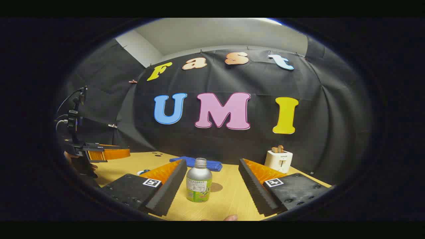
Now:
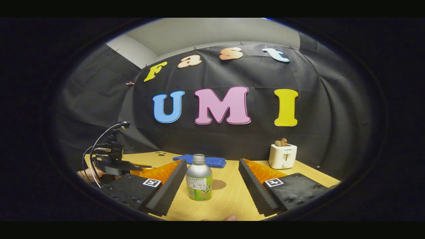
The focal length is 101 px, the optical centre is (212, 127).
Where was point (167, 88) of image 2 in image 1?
[170, 89]
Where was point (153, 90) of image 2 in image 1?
[155, 90]
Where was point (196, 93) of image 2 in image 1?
[198, 96]
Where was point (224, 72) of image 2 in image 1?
[228, 77]
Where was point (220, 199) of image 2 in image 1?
[217, 201]
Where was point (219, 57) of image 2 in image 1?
[225, 61]
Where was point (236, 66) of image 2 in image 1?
[240, 72]
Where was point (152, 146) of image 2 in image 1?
[149, 146]
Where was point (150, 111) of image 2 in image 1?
[151, 111]
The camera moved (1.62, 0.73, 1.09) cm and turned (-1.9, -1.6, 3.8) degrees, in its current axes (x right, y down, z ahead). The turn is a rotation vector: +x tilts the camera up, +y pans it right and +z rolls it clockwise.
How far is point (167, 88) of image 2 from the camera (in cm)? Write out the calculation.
Match in image 1: (170, 89)
Lens distortion: too large to triangulate
Depth by eye ≈ 72.6 cm
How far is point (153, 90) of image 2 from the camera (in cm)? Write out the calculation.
Match in image 1: (155, 90)
Lens distortion: too large to triangulate
Depth by eye ≈ 70.7 cm
